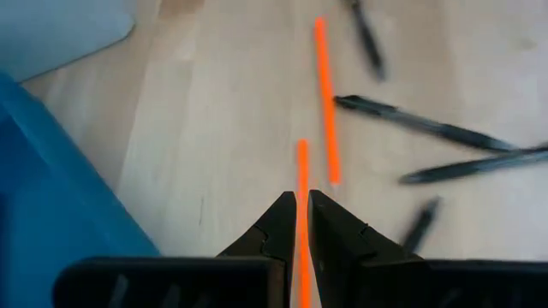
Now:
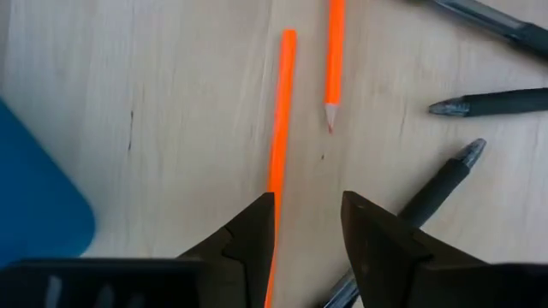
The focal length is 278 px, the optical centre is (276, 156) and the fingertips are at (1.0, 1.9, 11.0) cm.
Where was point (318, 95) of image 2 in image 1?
[325, 178]
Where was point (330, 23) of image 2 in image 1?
[327, 134]
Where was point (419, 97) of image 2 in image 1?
[392, 174]
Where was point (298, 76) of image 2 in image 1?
[311, 167]
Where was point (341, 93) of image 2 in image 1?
[340, 175]
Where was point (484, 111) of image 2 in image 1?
[435, 178]
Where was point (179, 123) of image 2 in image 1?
[233, 204]
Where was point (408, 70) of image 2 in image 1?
[381, 157]
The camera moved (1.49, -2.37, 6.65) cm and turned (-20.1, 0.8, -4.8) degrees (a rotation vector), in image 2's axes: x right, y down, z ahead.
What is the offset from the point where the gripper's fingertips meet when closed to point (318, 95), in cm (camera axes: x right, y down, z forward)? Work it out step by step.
Match in image 1: (325, 178)
Lens distortion: small
With the camera's turn undone = (325, 178) rotated by (20.1, -0.8, 4.8) degrees = (325, 83)
Disparity in y = 83 − 95 = -12 px
Pixels from centre = 83 − 156 = -73 px
Depth = (focal length × move down − pixels from centre × move ahead) / disparity = (278 × (-2.37) − (-73) × 6.65) / (-12) = (-658.86 − (-485.45)) / (-12) = -173.41 / (-12) = 14.5 cm
Right of the camera = (x − centre x) × depth / focal length = (318 − 276) × 14.5 / 278 = 2.2 cm
Down from the camera = (y − centre y) × depth / focal length = (95 − 156) × 14.5 / 278 = -3.2 cm
Offset = (right, down, depth) − fingertips = (2.2, -3.2, 14.5) − (1.0, 1.9, 11.0) = (1.2, -5.1, 3.5) cm
Would closing now pinch that exact spot? no
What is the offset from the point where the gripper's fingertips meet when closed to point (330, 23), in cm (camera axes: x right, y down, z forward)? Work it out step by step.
Match in image 1: (327, 134)
Lens distortion: small
With the camera's turn undone = (327, 134) rotated by (20.1, -0.8, 4.8) degrees = (334, 34)
Disparity in y = 34 − 23 = 11 px
Pixels from centre = 34 − 156 = -122 px
Depth = (focal length × move down − pixels from centre × move ahead) / disparity = (278 × (-2.37) − (-122) × 6.65) / 11 = (-658.86 − (-811.3)) / 11 = 152.44 / 11 = 13.9 cm
Right of the camera = (x − centre x) × depth / focal length = (330 − 276) × 13.9 / 278 = 2.7 cm
Down from the camera = (y − centre y) × depth / focal length = (23 − 156) × 13.9 / 278 = -6.7 cm
Offset = (right, down, depth) − fingertips = (2.7, -6.7, 13.9) − (1.0, 1.9, 11.0) = (1.7, -8.6, 2.9) cm
Would closing now pinch that exact spot? no
